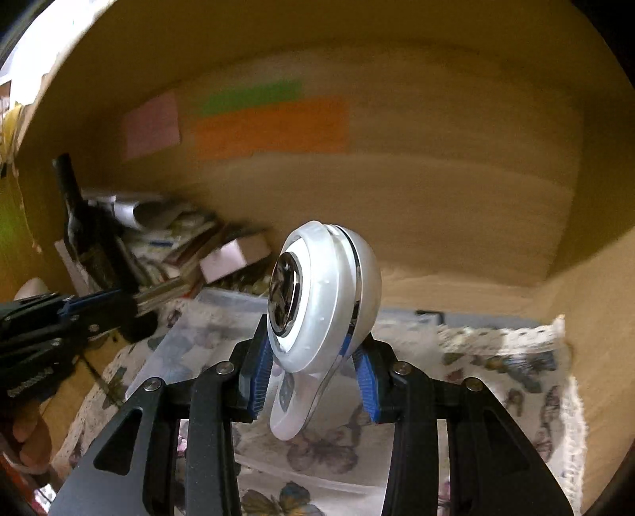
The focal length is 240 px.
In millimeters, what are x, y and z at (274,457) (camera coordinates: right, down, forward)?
(-33, 176, 169)

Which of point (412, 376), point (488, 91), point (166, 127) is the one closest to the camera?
point (412, 376)

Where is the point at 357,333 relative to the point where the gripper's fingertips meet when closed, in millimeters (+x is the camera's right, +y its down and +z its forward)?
(14, -14, -52)

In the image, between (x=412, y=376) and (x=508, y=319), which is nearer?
(x=412, y=376)

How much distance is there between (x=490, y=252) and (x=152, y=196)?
0.459 metres

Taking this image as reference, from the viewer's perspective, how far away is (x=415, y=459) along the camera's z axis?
40 mm

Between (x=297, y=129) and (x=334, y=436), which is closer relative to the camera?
(x=334, y=436)

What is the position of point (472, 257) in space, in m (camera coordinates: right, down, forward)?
(0.209, -0.008, 0.269)

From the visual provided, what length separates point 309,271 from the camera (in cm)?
7.9

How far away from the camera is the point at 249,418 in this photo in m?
0.064

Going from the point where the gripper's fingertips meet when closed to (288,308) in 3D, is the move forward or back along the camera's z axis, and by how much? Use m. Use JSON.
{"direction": "back", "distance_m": 0.043}

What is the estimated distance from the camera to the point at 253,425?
0.647 ft

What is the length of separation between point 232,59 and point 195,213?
0.225 metres

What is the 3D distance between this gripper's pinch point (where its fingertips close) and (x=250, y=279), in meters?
0.202

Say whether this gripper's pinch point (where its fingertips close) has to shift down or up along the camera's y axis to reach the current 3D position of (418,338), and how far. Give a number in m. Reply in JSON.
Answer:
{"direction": "down", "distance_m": 0.052}

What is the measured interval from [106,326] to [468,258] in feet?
1.218

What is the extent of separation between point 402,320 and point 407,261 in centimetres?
7.8

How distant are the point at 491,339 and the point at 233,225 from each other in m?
0.366

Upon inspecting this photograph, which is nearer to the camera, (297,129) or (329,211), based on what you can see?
(297,129)

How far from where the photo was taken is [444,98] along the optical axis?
181mm

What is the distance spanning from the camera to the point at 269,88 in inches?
8.81

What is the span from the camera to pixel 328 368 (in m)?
0.082

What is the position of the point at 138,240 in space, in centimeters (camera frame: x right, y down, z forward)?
(-23.2, -3.0, 26.9)

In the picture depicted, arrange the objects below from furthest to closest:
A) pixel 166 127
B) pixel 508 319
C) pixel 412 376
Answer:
pixel 166 127
pixel 508 319
pixel 412 376

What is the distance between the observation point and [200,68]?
0.712 ft

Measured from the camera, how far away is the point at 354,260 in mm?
76

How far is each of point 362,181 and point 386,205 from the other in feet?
0.128
